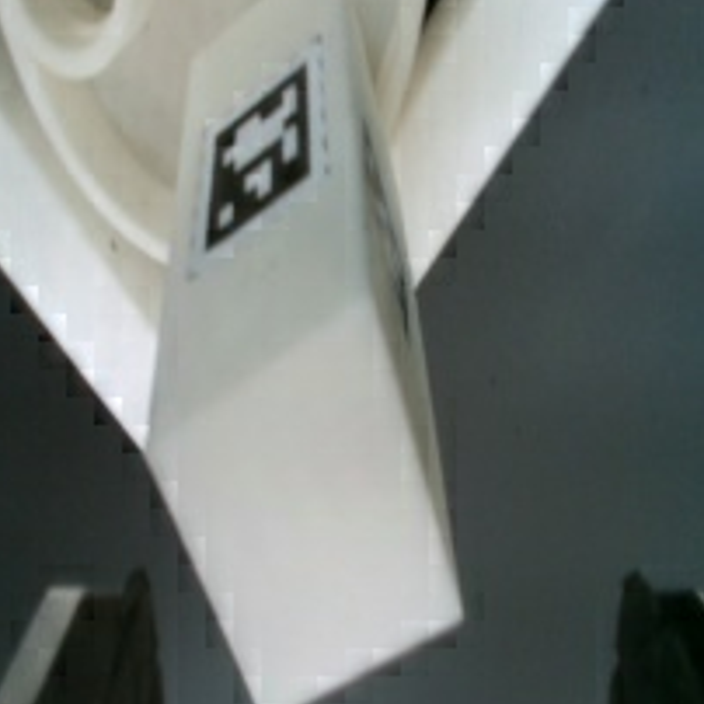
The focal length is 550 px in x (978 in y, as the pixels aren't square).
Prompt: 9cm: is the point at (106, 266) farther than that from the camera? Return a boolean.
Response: true

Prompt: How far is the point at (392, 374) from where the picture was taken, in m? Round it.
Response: Looking through the camera, the point at (392, 374) is about 0.07m away.

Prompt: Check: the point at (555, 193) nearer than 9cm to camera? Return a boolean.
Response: false

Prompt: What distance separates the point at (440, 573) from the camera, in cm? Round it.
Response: Along the camera's viewing axis, the point at (440, 573) is 8cm out.

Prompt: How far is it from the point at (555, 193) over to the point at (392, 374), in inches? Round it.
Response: Going straight from the point at (555, 193) to the point at (392, 374) covers 5in.

